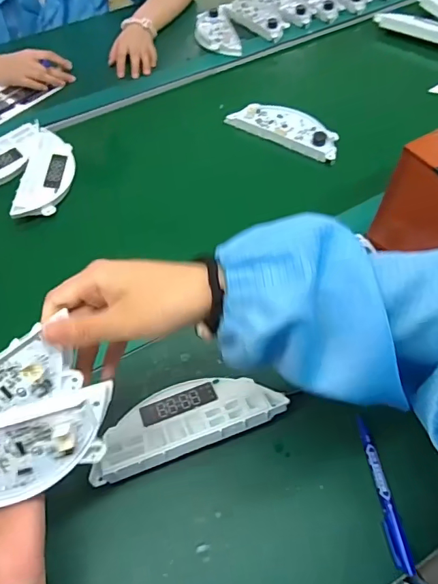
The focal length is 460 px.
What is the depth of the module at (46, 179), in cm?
67.1
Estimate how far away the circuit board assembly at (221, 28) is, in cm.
89.3
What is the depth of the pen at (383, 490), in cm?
40.9
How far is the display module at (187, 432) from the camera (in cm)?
43.8
